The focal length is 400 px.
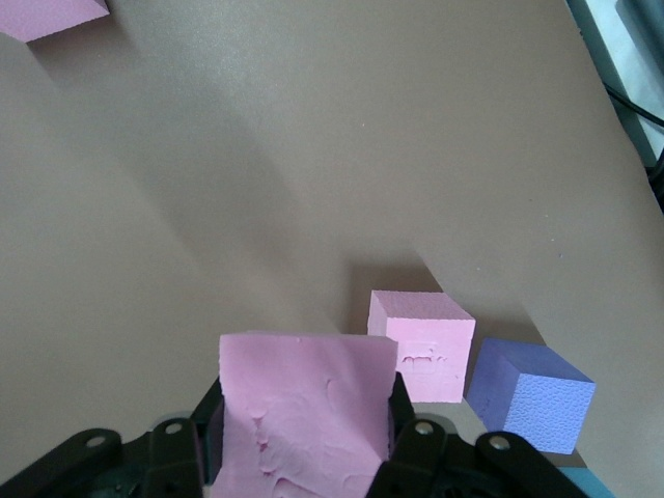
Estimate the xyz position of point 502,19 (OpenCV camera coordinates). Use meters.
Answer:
(0.120, -0.168, 0.285)

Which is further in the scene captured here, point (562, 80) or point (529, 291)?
point (529, 291)

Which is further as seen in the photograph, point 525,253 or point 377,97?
point 525,253

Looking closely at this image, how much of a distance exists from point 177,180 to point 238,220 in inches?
2.02

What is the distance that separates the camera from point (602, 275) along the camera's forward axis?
33.4cm

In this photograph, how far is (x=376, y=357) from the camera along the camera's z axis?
0.135 meters

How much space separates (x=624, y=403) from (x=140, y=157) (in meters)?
0.457

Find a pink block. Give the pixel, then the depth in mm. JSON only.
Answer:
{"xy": [421, 342], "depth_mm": 269}

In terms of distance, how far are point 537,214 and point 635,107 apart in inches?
4.46

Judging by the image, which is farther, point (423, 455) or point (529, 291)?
point (529, 291)

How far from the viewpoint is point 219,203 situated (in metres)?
0.297

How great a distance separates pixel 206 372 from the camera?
324mm

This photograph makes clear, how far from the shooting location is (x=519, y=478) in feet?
0.302

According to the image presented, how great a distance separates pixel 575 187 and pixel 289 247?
0.229 metres

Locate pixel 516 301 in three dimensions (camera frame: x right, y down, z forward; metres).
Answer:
(0.150, 0.040, 0.333)

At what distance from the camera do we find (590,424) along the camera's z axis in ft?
1.197

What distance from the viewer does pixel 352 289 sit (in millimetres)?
319

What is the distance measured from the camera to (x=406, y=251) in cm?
31.6
